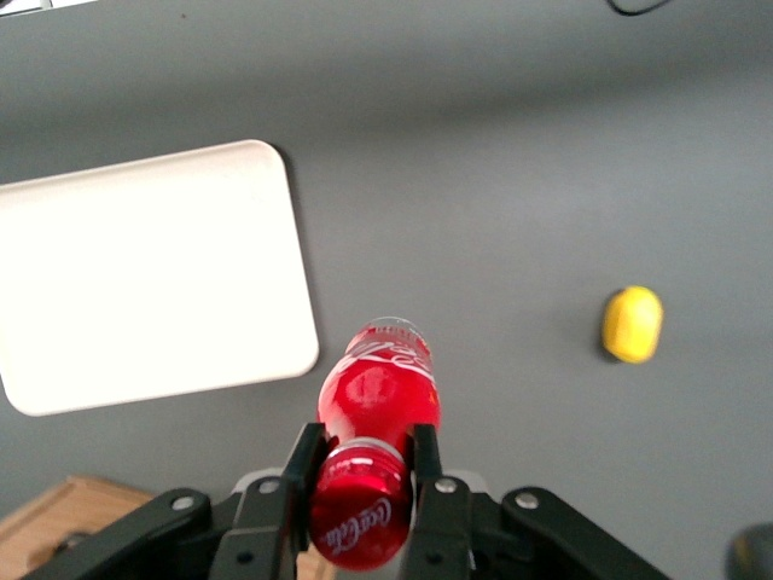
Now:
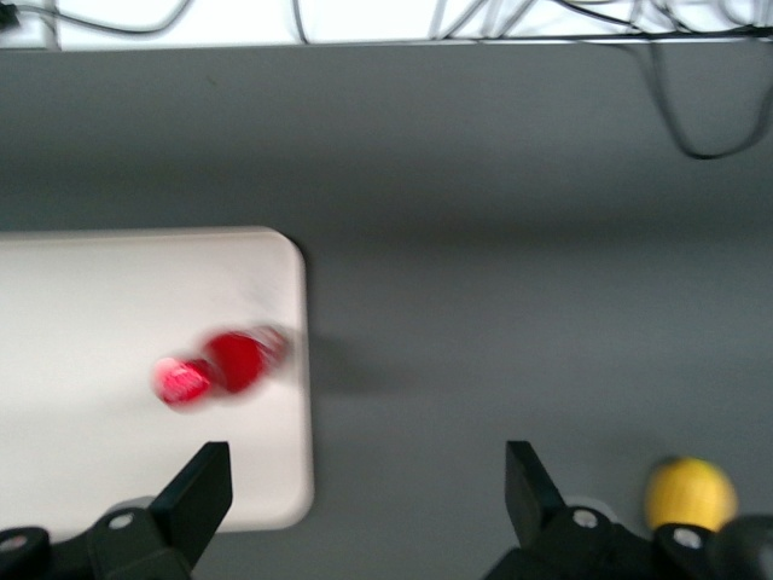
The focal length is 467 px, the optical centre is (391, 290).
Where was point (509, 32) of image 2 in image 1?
out of view
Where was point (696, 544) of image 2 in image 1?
on the gripper
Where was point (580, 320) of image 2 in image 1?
[530, 182]
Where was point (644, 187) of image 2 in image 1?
[578, 52]
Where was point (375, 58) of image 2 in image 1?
out of view
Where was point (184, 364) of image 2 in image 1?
moved
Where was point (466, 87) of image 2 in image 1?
out of view
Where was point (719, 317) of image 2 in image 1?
[656, 162]
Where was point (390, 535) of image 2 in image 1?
hidden
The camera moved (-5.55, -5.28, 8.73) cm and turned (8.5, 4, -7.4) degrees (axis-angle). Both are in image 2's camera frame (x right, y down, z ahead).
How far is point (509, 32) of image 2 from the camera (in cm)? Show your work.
Match in image 1: out of view, so can't triangulate
Depth ≈ 44.8 cm
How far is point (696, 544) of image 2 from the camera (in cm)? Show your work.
Match in image 1: it moves with the camera, so can't triangulate
Depth ≈ 8.5 cm
